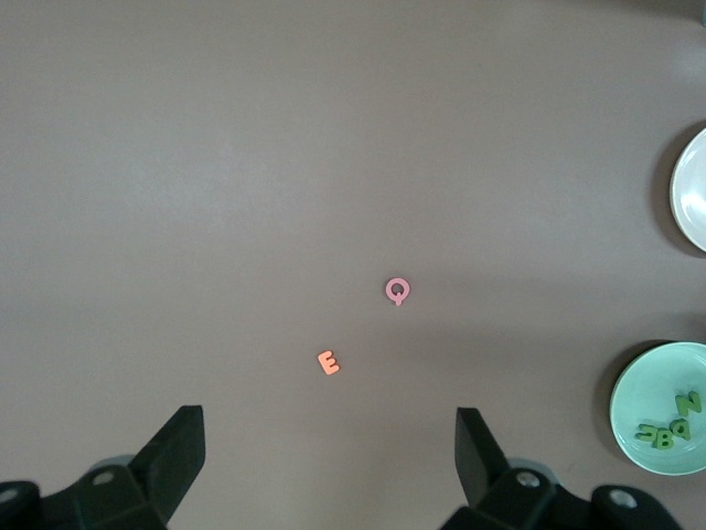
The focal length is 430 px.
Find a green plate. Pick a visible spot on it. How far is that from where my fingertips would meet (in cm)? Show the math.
Where the fingertips would meet: pixel (329, 431), depth ≈ 16.4 cm
Green plate: pixel (667, 372), depth ≈ 62.7 cm
Forward = object depth − fingertip depth = 62.7 − 16.4 = 46.3 cm
Right of the fingertips ≈ 47.2 cm
Down from the fingertips ≈ 9.0 cm
Straight-line distance = √(forward² + right² + down²) = √(46.3² + 47.2² + 9.0²) = 66.7 cm
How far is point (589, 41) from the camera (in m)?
0.583
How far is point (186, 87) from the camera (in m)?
0.579
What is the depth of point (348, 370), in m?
0.623
